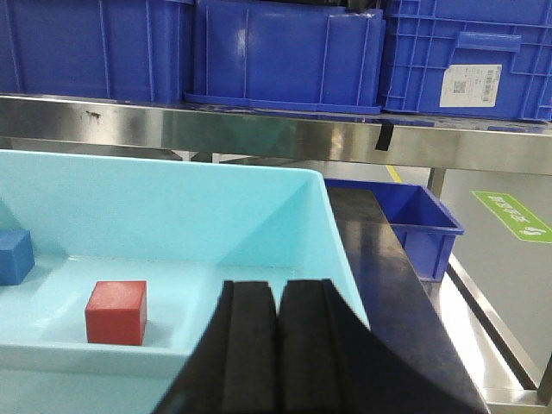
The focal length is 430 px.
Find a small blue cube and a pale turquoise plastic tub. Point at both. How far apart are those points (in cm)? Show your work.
Small blue cube: pixel (14, 256), depth ≈ 34.8 cm
Pale turquoise plastic tub: pixel (172, 203), depth ≈ 38.6 cm
Gap in the image plane ≈ 12.6 cm
Depth gap = 38.6 − 34.8 = 3.8 cm
Distance = √(gap in the image plane² + depth gap²) = √(12.6² + 3.8²) = 13.2 cm
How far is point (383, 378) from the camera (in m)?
0.074
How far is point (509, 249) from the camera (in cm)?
224.1
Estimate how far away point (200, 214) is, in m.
0.389
